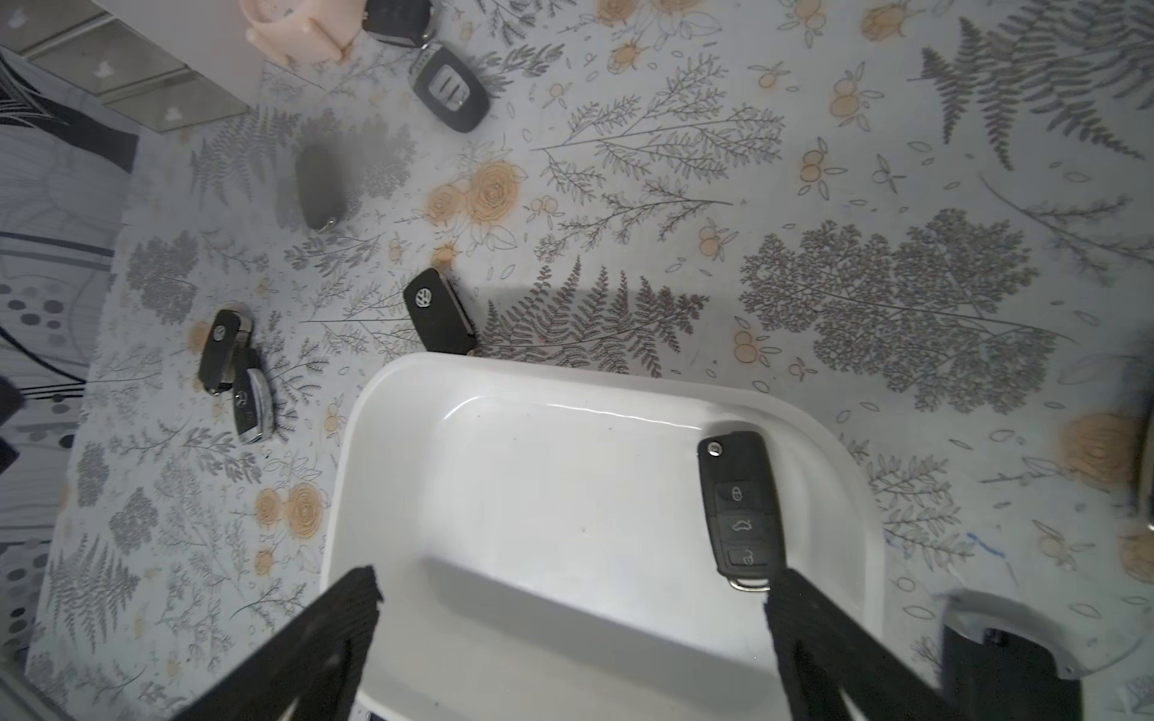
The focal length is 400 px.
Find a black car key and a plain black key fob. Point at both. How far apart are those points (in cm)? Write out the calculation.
Black car key: pixel (739, 491), depth ≈ 19.1 cm
Plain black key fob: pixel (439, 316), depth ≈ 26.8 cm
Difference across the image ≈ 18.7 cm
Depth difference = 26.8 - 19.1 = 7.7 cm
Total distance = √(difference across the image² + depth difference²) = √(18.7² + 7.7²) = 20.2 cm
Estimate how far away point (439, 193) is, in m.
0.302
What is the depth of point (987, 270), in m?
0.186
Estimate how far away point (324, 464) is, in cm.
31.1
